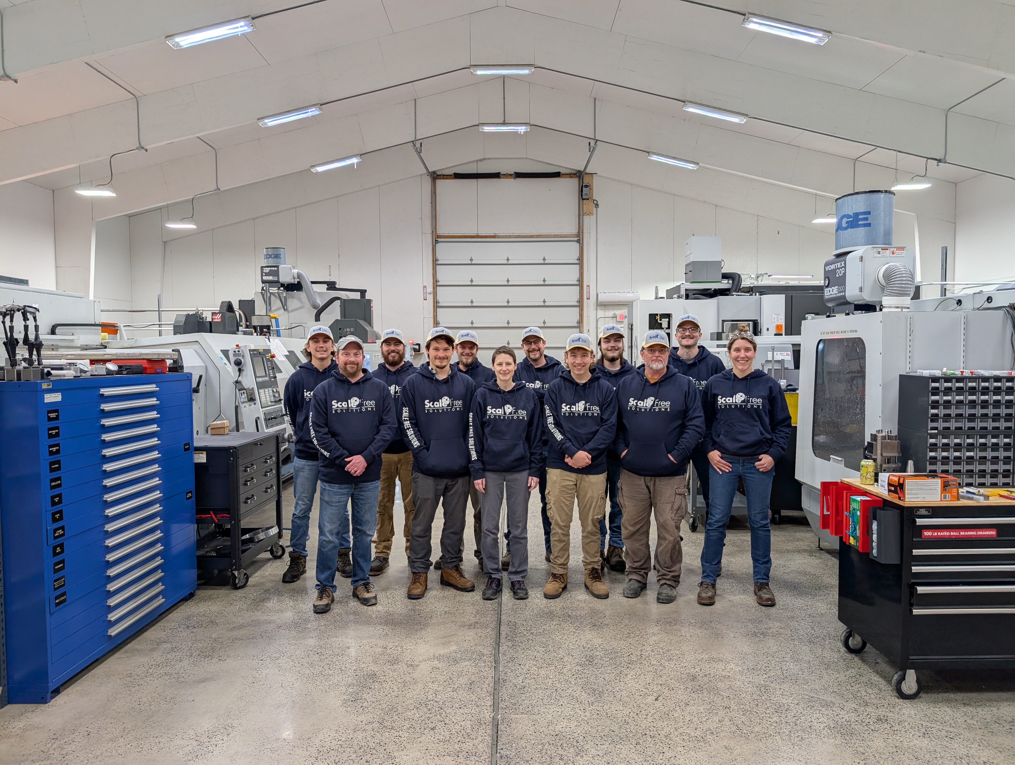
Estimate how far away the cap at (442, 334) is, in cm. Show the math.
Endpoints: (425, 340), (455, 340)
Real size ≈ 19.7 cm
Apparent size = 455 − 425 = 30 px
Focal length ≈ 700 px
Depth = focal length × real size ÷ apparent size = 700 × 19.7 ÷ 30 = 459.7 cm
